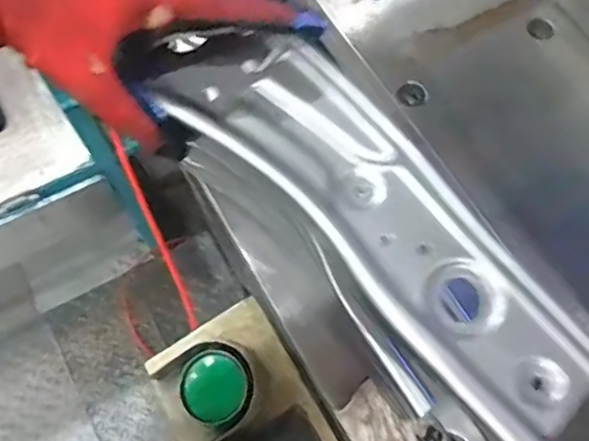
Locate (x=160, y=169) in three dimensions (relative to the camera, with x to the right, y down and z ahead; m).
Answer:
(-0.406, -0.156, 1.769)

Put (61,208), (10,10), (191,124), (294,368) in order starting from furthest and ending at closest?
(61,208) > (294,368) > (191,124) > (10,10)

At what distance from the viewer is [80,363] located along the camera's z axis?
57.41 inches

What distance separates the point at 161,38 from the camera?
0.309 meters

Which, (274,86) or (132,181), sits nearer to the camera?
(274,86)

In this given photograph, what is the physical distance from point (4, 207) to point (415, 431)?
0.832 meters

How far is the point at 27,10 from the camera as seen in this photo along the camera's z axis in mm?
290

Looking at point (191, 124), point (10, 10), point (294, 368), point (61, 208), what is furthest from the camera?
point (61, 208)

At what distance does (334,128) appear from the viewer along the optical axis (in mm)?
340

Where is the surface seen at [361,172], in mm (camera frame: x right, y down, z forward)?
(39, -28, 334)

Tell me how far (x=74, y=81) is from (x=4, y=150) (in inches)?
34.22

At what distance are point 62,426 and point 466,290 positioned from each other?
132.3cm

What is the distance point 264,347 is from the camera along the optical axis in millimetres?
603

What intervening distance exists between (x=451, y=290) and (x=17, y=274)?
57.61 inches

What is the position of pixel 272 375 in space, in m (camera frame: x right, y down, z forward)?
(-0.023, 0.161, 0.599)

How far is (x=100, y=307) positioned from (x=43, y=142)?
22.10 inches

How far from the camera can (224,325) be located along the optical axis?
617 millimetres

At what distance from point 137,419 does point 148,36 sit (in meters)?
1.278

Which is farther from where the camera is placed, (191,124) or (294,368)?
(294,368)

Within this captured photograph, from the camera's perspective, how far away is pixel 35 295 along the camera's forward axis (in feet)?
5.280

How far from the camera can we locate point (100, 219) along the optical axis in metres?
1.172

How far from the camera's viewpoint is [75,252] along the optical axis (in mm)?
1628
